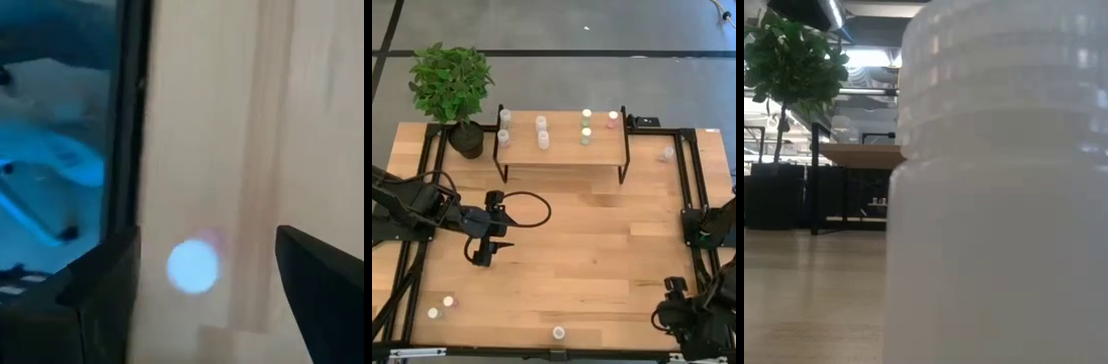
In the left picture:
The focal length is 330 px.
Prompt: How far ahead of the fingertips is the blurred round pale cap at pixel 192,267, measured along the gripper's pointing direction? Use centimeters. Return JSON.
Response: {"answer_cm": 4.6}

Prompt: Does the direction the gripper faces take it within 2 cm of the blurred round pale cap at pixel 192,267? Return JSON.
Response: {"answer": false}

